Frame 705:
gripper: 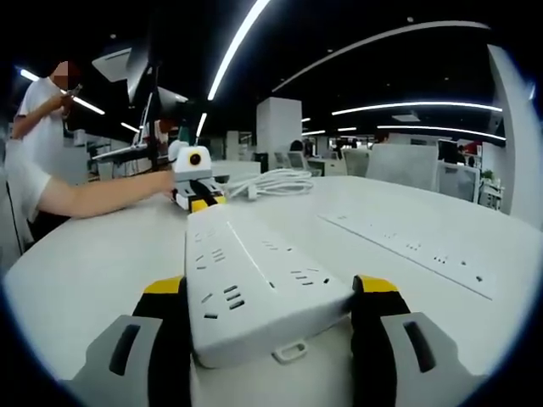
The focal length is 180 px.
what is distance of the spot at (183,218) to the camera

11.6 in

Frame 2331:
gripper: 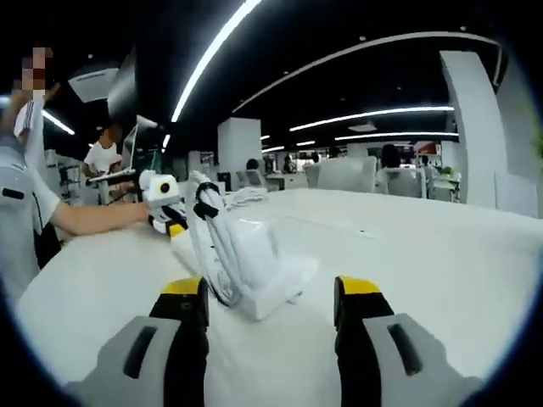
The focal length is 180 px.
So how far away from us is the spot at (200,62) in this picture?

73.2 in

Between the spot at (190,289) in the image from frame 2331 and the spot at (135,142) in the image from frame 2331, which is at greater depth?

the spot at (135,142) in the image from frame 2331

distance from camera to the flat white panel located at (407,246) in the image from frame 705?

6.7 in

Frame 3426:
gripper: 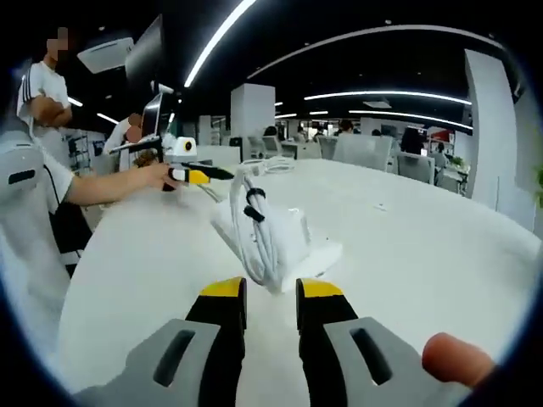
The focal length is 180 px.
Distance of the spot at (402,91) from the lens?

119.8 in

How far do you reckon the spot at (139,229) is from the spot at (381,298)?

15.2 in

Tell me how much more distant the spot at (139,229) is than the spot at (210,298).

7.4 in

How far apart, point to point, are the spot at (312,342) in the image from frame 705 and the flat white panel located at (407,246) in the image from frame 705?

6.7 in

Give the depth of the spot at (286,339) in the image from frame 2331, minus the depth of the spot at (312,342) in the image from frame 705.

1.1 in

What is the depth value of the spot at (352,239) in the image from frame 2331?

11.4 in

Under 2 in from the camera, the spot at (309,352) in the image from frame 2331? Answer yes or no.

no

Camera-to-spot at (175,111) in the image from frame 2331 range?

139.9 in

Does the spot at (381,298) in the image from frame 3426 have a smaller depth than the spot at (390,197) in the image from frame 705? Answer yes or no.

yes

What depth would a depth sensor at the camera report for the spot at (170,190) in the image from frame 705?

13.8 in

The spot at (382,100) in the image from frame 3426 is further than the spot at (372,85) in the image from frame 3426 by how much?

27.5 in

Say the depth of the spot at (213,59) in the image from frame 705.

98.4 in

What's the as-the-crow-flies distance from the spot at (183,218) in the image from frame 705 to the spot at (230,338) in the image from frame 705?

10.9 in

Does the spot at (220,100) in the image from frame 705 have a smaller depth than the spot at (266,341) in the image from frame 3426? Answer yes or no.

no

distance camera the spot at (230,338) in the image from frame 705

2.4 in

